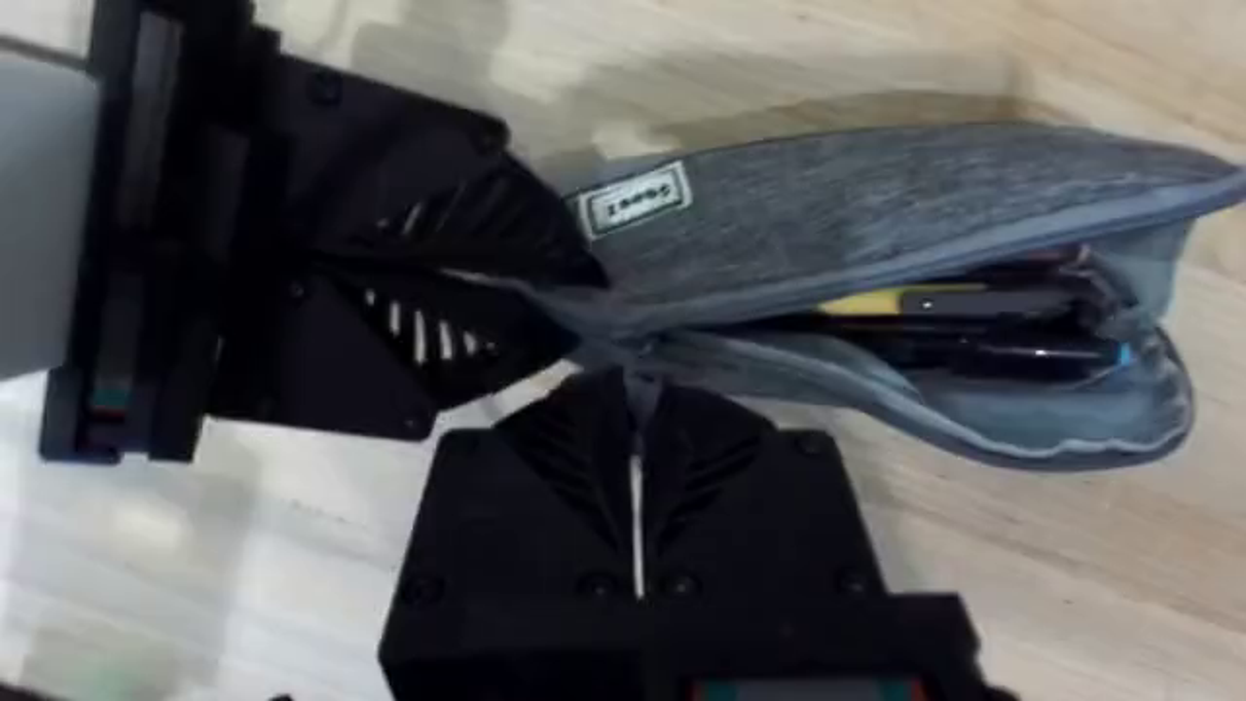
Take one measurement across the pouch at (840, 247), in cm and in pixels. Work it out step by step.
Actual span ≈ 21.9 cm
Endpoints: (563, 183), (1156, 321)
Span in pixels = sqrt((1156 - 563)^2 + (321 - 183)^2) = 609 px
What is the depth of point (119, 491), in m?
0.321
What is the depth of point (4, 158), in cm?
10.4
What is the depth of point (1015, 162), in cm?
20.0
